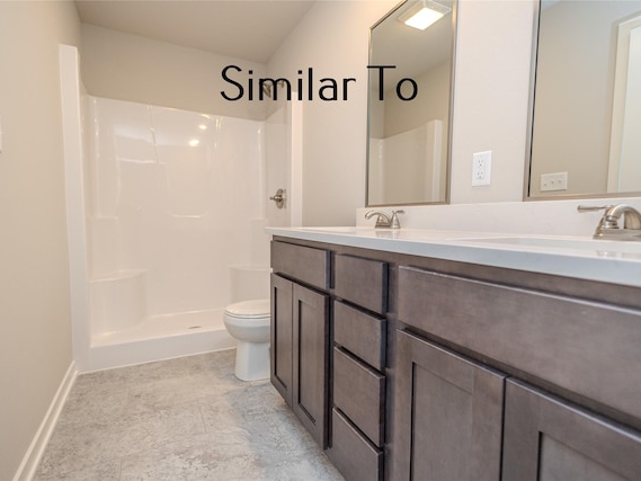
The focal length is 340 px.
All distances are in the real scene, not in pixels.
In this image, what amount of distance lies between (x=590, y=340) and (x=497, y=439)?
9.5 inches

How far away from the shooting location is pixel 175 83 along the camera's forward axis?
2.86m

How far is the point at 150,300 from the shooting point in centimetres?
279

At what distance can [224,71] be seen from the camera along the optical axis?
3019 mm

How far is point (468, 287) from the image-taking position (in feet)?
1.96

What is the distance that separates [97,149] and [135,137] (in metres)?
0.29

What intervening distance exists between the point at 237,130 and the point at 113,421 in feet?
7.92

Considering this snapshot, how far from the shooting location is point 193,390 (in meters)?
1.83

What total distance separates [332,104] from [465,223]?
1253 millimetres

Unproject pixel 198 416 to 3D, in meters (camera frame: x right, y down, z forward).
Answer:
(-0.56, 0.81, 1.58)

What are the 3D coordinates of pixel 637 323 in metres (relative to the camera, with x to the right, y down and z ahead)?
(0.36, 0.10, 0.39)

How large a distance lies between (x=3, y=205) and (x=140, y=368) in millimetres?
1382

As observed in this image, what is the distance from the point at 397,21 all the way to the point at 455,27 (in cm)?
39

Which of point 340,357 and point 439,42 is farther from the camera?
point 439,42

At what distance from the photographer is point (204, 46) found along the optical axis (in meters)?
2.84

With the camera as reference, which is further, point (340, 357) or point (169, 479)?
point (169, 479)

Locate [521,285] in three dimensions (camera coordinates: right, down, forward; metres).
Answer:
(0.31, 0.07, 0.52)

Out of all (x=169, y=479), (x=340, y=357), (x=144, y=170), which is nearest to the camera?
(x=340, y=357)

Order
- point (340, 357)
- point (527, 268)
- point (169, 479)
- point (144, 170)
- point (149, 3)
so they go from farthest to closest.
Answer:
point (144, 170)
point (149, 3)
point (169, 479)
point (340, 357)
point (527, 268)

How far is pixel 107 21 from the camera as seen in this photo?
248 cm

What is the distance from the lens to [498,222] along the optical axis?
1.13 metres

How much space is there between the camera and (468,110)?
1258 mm

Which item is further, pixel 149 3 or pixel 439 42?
pixel 149 3
